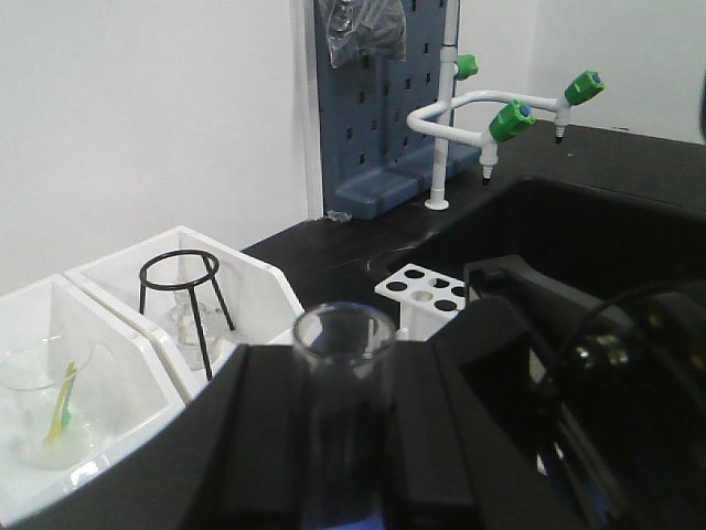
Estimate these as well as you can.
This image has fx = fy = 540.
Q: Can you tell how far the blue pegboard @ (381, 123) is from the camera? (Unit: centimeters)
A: ~102.5 centimeters.
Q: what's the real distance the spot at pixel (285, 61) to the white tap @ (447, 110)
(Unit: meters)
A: ~0.289 meters.
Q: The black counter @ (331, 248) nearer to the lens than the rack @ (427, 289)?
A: No.
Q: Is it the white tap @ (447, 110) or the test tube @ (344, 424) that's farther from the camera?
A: The white tap.
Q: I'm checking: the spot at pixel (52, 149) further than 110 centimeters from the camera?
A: No.
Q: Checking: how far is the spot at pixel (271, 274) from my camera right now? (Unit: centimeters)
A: ~60.2 centimeters.
